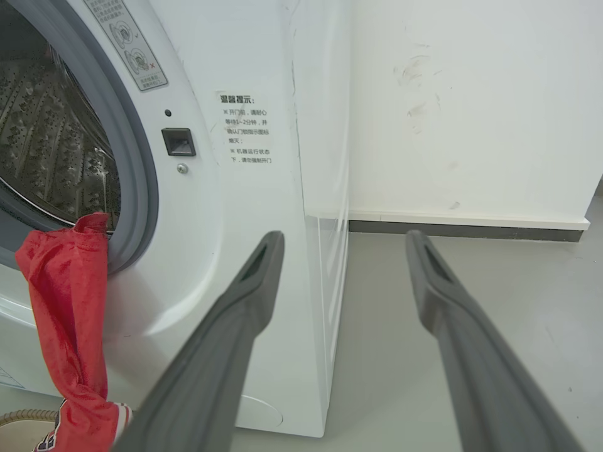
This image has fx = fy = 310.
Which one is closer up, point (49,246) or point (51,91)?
The nearer to the camera, of point (49,246) and point (51,91), is point (49,246).
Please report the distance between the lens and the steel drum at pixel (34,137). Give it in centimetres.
The steel drum at pixel (34,137) sits 60.3 cm from the camera.
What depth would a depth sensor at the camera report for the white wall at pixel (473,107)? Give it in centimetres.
In this image, the depth of the white wall at pixel (473,107) is roughly 70.1 cm.
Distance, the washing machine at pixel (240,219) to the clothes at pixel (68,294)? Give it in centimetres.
The direct distance between the washing machine at pixel (240,219) and the clothes at pixel (68,294) works out to 23.9 cm.
